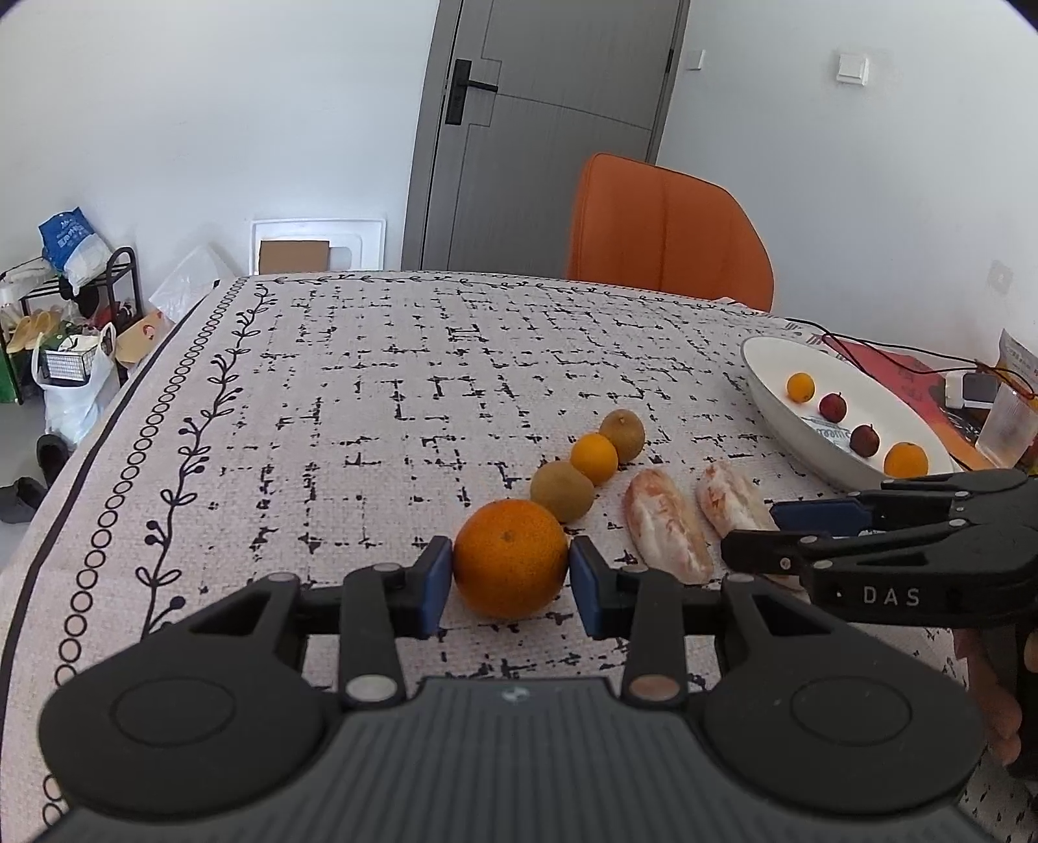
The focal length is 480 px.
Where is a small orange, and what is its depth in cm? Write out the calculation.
Pixel: (595, 459)
Opposite edges: (578, 440), (613, 475)
Size in pixels = √((613 - 578)² + (475 - 440)²) = 49 px
True size ≈ 2.4 cm
Distance from the camera = focal length · true size / size in pixels = 480 · 2.4 / 49 = 23.5 cm
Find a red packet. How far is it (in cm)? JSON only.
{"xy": [908, 381], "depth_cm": 56.7}
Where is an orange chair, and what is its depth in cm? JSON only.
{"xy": [667, 226], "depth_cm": 80.8}
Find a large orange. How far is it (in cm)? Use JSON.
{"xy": [509, 558], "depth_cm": 13.7}
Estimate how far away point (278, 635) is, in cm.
7.0
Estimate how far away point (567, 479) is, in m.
0.204
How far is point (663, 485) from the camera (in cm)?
21.5
